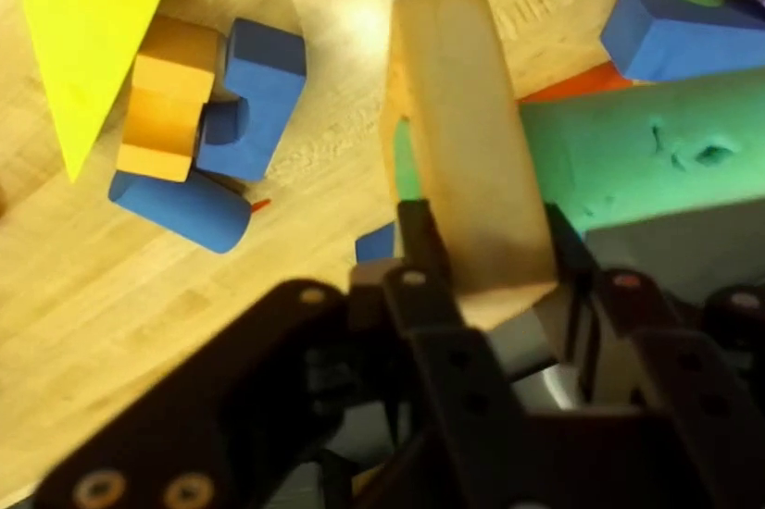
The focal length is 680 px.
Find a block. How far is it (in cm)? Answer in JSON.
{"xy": [467, 92], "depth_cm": 16.9}
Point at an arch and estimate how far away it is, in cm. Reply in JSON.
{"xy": [262, 97], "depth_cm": 33.3}
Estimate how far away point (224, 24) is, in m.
0.346
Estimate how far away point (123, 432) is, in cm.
8.7
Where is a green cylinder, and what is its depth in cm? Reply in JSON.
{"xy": [747, 130], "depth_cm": 17.5}
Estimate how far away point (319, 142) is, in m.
0.405
